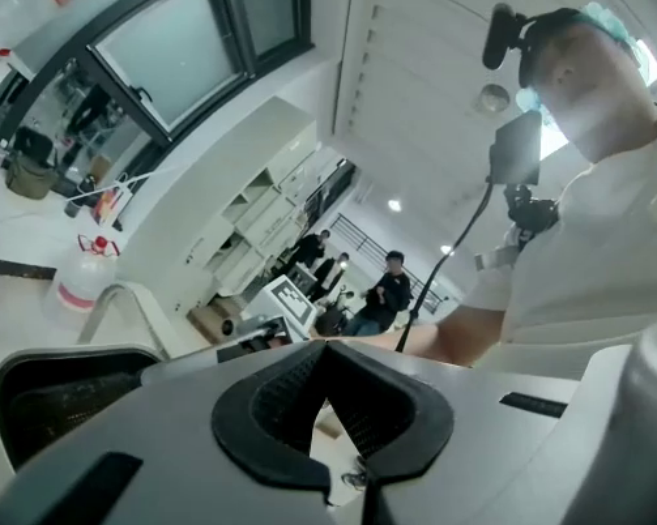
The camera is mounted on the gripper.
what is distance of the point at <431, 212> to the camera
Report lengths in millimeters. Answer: Its depth is about 2821 millimeters.
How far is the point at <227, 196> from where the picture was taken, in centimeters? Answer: It's roughly 105.8 centimeters from the lens.
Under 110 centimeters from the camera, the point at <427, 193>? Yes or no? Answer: no
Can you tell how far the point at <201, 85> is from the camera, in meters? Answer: Somewhere near 0.913 meters.
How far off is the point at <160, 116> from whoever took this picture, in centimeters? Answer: 83.9 centimeters.
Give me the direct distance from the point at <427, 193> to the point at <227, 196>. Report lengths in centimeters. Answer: My estimate is 255.8 centimeters.
